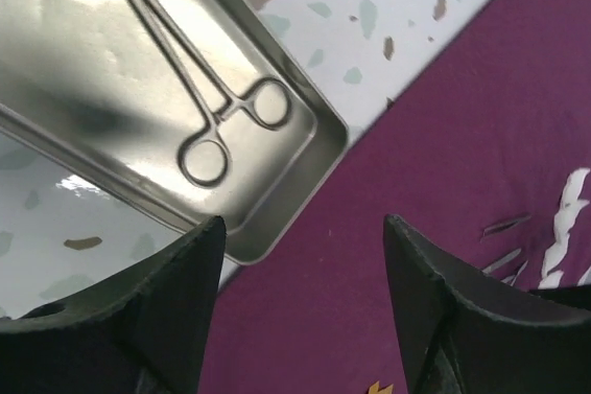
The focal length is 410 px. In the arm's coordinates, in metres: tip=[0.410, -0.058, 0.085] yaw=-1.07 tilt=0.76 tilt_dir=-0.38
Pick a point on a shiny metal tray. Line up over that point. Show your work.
Shiny metal tray: pixel (92, 24)
Spot straight below the gripper: (222, 157)
Offset right in the picture ≈ -0.046 m
Offset up in the picture ≈ 0.065 m
Picture right, in the arm's axes = (cos(yaw), sin(yaw)) = (cos(-1.07), sin(-1.07)) = (0.480, -0.877)
Picture up, in the arm's axes = (-sin(yaw), cos(yaw)) = (0.877, 0.480)
Move = offset right · picture right + offset up · picture up = -0.046 · (0.480, -0.877) + 0.065 · (0.877, 0.480) = (0.035, 0.072) m
New position = tip + move = (0.410, -0.058) + (0.035, 0.072) = (0.445, 0.014) m
Distance to move = √(0.035² + 0.072²) = 0.080 m
Already lined up (within 0.02 m)? 0.080 ≥ 0.02, so no
